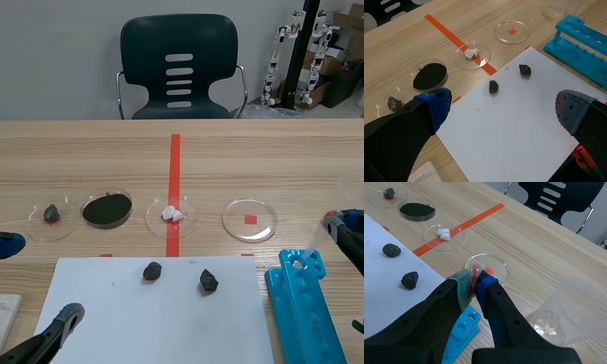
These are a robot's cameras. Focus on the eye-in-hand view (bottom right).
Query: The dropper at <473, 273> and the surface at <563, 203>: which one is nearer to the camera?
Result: dropper at <473, 273>
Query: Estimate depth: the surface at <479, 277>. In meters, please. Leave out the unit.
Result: 0.110
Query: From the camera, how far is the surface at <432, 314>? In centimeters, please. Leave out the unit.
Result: 7.3
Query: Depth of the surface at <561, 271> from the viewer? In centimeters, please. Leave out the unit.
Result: 34.5
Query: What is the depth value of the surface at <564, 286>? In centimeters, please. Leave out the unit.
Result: 20.6
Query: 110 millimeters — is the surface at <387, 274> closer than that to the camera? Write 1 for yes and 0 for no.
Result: 0
